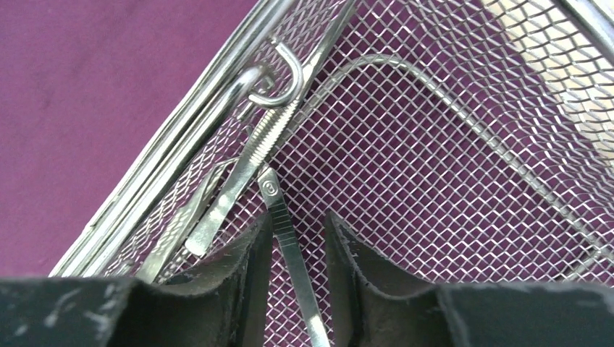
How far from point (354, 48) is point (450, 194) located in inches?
3.27

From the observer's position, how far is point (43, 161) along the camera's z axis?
152 millimetres

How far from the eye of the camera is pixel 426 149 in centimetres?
14.9

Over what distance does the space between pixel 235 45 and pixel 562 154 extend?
0.516 feet

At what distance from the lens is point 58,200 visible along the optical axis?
0.155 metres

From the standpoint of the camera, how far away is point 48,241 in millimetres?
159

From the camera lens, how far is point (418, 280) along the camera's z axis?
2.90 inches

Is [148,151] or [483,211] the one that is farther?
[483,211]

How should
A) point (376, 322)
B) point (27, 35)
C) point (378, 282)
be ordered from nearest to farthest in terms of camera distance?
1. point (376, 322)
2. point (378, 282)
3. point (27, 35)

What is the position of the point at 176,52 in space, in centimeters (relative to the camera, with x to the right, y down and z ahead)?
(-6.0, -5.7, 14.3)

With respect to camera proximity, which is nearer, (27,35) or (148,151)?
(148,151)

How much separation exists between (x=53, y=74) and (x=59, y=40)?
15 mm

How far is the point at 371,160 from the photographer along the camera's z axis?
0.149 meters

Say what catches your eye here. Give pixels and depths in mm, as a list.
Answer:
- slim flat steel instrument (284,238): 153 mm

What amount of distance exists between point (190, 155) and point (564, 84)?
0.155m

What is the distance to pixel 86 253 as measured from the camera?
0.288 ft

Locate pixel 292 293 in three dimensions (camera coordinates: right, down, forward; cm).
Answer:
(-0.7, 6.1, 16.2)

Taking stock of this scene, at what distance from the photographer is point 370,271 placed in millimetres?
80
